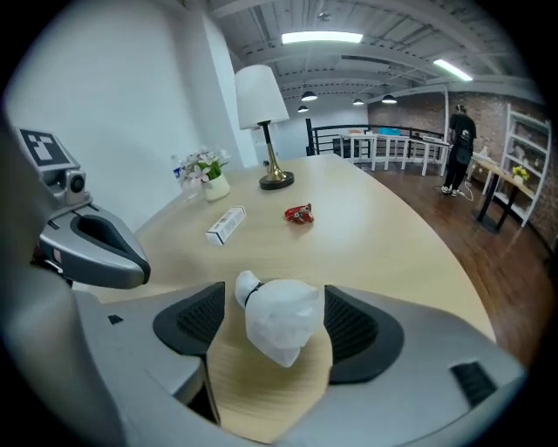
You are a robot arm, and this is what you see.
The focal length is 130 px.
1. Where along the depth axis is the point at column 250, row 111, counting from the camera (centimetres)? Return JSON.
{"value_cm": 30}
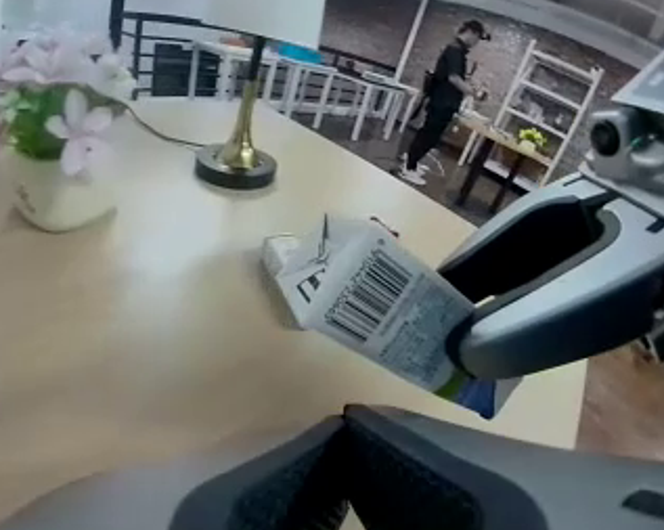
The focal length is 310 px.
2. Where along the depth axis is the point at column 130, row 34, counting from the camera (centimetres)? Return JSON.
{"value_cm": 273}
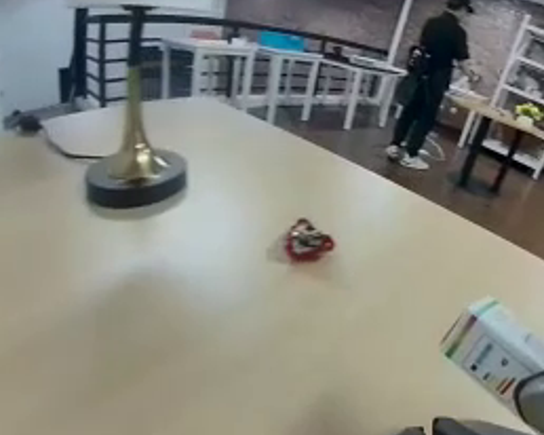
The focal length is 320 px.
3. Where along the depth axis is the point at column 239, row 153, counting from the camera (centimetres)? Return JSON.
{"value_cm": 57}
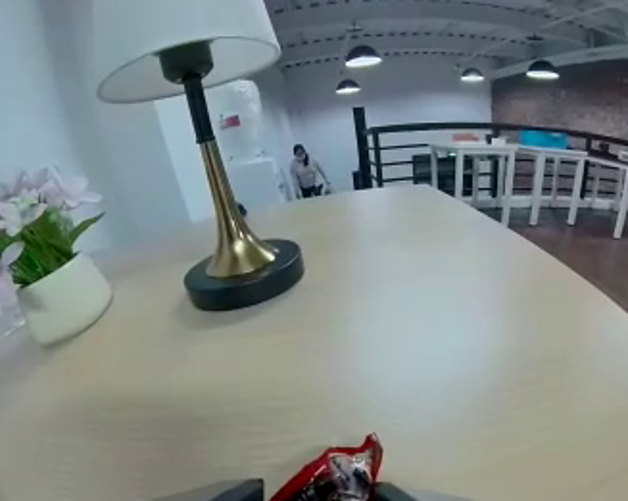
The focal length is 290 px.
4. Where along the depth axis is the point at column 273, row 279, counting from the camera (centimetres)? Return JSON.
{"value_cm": 27}
